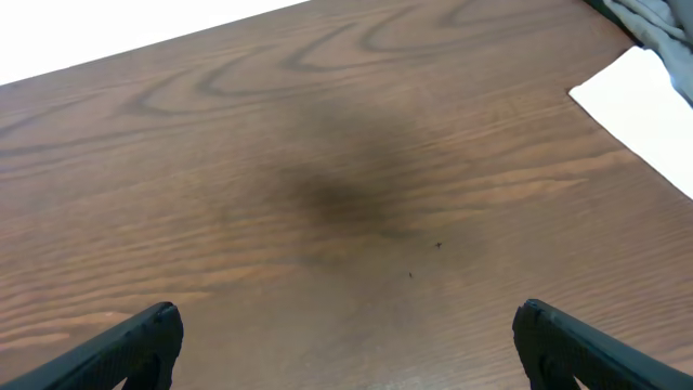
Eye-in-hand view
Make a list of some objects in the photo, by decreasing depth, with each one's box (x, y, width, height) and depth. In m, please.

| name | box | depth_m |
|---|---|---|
| white paper | [0, 0, 306, 84] | 0.421 |
| white paper | [570, 47, 123, 151] | 0.363 |

